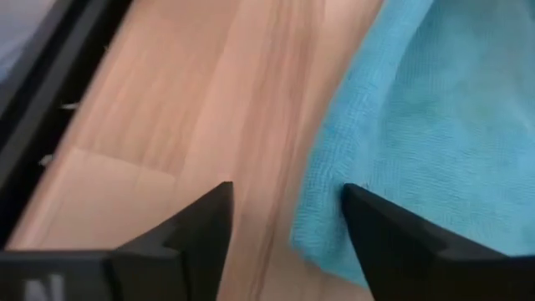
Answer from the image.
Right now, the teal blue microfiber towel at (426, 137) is 3 in from the gripper tips.
